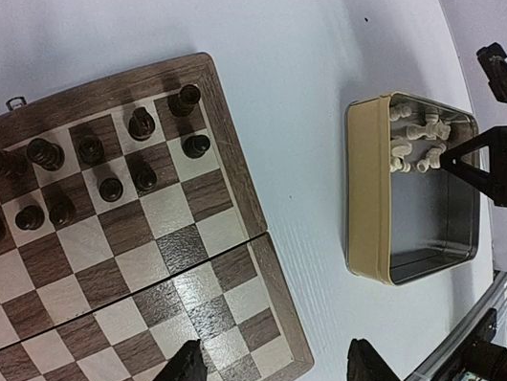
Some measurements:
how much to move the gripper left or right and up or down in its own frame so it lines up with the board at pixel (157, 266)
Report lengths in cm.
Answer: 8.3 to the left, 4.9 down
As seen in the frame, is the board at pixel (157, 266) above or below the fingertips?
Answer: above
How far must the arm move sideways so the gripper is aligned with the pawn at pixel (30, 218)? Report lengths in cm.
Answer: 15.3 to the left
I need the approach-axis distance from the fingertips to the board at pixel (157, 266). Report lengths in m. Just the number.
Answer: 0.104
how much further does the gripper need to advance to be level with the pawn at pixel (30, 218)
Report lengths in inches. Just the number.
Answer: 2.9
